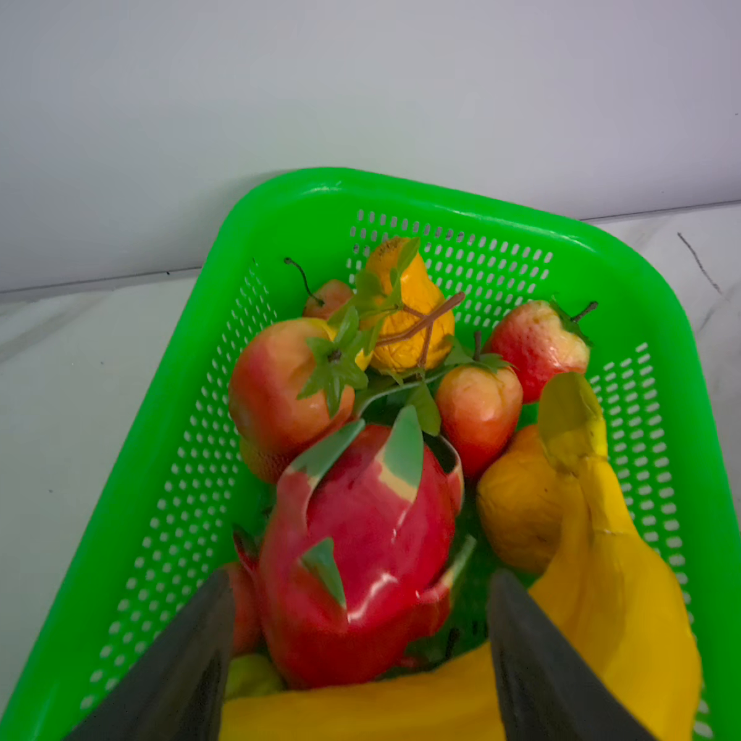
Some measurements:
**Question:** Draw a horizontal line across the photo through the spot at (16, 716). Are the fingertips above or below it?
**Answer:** above

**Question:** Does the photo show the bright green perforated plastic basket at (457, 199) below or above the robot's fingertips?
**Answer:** above

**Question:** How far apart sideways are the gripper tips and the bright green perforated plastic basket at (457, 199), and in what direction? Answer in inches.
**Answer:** right 2.4 in

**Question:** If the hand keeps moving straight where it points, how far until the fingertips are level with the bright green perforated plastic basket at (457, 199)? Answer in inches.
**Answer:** 8.3 in

